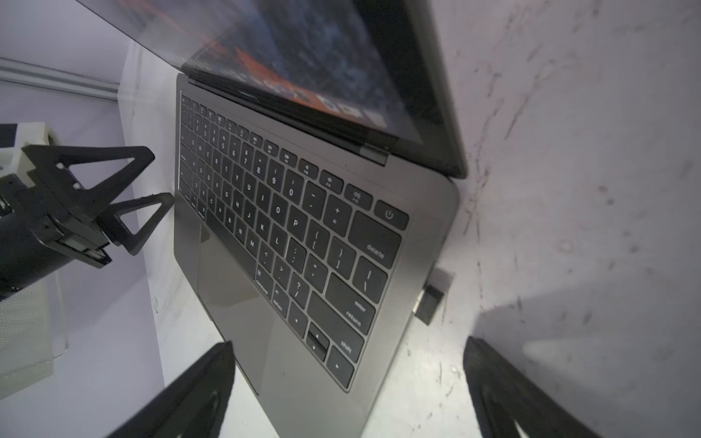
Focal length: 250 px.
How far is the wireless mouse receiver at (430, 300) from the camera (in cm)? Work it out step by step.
Physical size ≈ 1.6 cm
Opposite edges: (420, 320), (436, 289)
Apparent size = √((436 − 420)² + (320 − 289)²) = 35 px
Depth = focal length × physical size ÷ apparent size = 250 × 1.6 ÷ 35 = 11.4 cm
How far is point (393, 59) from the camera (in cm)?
4.8
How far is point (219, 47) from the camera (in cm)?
10.5
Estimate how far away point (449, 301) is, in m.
0.105
